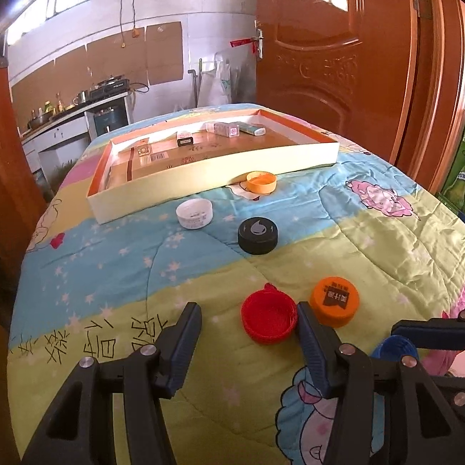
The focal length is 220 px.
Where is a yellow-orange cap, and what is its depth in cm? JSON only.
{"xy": [261, 181], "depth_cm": 21.5}
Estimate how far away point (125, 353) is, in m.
0.10
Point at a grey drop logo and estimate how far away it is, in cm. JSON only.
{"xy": [258, 228], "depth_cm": 16.1}
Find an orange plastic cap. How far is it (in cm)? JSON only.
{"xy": [334, 301], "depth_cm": 11.6}
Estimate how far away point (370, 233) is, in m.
0.17
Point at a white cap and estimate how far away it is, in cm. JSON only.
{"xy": [194, 214], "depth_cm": 17.3}
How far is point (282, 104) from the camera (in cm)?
84.9
